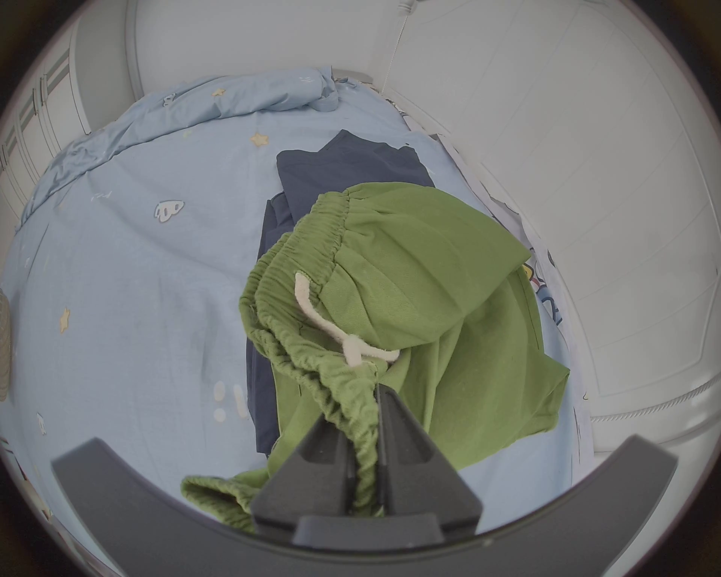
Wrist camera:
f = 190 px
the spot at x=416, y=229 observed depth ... 12.6 centimetres
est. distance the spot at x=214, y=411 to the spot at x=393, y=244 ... 18.9 centimetres
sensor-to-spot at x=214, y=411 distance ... 11.8 centimetres
